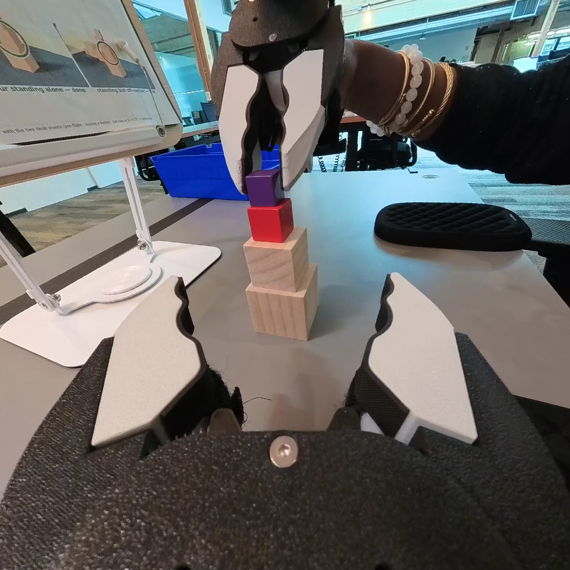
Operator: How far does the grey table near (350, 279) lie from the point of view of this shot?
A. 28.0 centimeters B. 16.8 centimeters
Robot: A. 28.0 centimeters
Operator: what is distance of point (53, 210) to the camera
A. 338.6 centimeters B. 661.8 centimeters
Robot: A. 338.6 centimeters
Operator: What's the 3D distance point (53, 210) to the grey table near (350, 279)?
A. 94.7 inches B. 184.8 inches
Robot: B. 184.8 inches
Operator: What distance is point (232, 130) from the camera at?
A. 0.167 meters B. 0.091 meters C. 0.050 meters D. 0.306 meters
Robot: A. 0.167 meters
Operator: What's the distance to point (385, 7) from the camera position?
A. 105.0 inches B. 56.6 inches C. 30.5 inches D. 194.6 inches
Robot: D. 194.6 inches
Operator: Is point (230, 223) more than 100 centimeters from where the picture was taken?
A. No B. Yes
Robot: A. No
